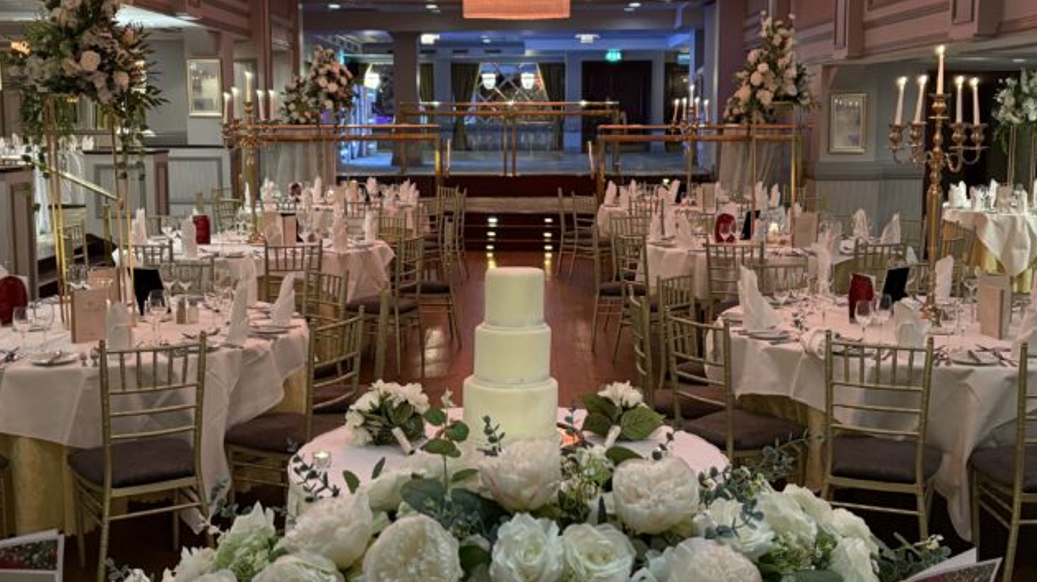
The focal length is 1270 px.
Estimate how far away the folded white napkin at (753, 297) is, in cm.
533.2
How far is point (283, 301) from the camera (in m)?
5.525
